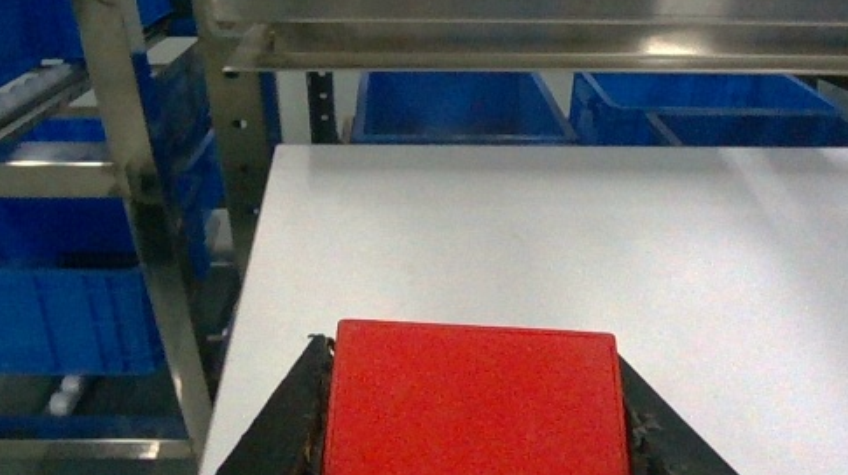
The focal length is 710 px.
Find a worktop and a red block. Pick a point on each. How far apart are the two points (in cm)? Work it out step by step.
Worktop: pixel (729, 262), depth ≈ 43.1 cm
Red block: pixel (471, 472), depth ≈ 7.7 cm
Gap in the image plane ≈ 19.8 cm
Depth gap = 43.1 - 7.7 = 35.4 cm
Straight-line distance = √(gap in the image plane² + depth gap²) = √(19.8² + 35.4²) = 40.6 cm
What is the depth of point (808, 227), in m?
0.456
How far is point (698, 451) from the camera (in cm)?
7.4
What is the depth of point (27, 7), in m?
0.847
